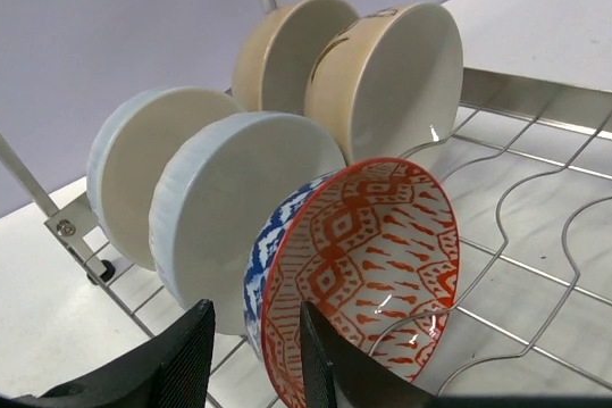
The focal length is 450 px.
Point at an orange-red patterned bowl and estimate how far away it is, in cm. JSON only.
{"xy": [369, 250], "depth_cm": 23.9}
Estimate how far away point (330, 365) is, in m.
0.091
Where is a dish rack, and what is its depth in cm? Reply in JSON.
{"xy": [536, 168], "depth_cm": 33.7}
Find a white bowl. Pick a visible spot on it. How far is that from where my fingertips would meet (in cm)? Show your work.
Where the fingertips would meet: at (255, 309), depth ~ 14.9 cm
White bowl: at (227, 178), depth ~ 21.1 cm
Forward = object depth - fingertip depth = 21.1 - 14.9 = 6.2 cm
Right of the fingertips ~ -1.6 cm
Down from the fingertips ~ -5.4 cm
Distance = sqrt(forward**2 + right**2 + down**2) = sqrt(6.2**2 + (-1.6)**2 + (-5.4)**2) = 8.4 cm
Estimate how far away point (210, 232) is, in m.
0.216
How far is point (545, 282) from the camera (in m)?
0.274
